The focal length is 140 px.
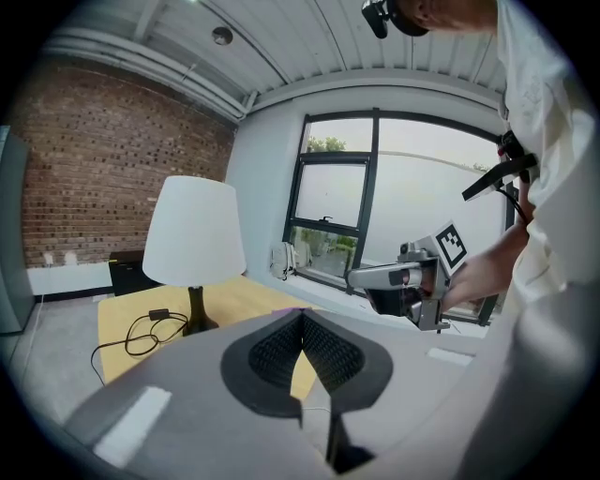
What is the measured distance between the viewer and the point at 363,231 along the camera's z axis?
1379 millimetres

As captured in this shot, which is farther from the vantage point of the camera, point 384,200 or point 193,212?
point 384,200

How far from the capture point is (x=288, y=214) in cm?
177.9

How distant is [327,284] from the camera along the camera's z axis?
62.57 inches

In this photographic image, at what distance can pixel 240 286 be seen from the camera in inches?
22.74

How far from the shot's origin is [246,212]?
70.51 inches

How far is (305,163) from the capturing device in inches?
67.10

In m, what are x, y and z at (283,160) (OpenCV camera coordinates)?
(-0.188, -0.922, 1.530)

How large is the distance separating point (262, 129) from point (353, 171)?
4.612 ft

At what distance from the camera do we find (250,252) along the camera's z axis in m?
1.745

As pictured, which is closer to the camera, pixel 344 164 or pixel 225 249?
pixel 225 249

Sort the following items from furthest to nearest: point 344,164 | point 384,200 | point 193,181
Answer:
point 344,164 > point 384,200 > point 193,181

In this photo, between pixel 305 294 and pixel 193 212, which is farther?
pixel 305 294

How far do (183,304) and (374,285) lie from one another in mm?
545

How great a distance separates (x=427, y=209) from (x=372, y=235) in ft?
2.098

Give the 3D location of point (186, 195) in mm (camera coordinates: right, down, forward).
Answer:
(-183, -71, 187)

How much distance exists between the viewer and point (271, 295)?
0.556 metres

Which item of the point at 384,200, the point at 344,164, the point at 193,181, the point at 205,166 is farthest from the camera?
the point at 205,166

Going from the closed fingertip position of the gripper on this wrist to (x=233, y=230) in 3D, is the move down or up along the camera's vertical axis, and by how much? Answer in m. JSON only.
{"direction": "up", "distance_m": 0.071}

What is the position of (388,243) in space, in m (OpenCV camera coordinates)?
(0.915, 0.041, 1.320)

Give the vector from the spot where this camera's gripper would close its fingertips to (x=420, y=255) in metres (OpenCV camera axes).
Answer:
(0.165, -0.030, 0.056)

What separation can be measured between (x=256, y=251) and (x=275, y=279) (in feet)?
1.376

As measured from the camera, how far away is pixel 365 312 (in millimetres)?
1154

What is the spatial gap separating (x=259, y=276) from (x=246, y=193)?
1104mm

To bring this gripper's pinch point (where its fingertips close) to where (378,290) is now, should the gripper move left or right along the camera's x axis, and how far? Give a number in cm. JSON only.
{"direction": "right", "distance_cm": 11.7}

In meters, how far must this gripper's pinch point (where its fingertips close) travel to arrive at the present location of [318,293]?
1.380

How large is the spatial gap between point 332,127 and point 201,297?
213.9cm
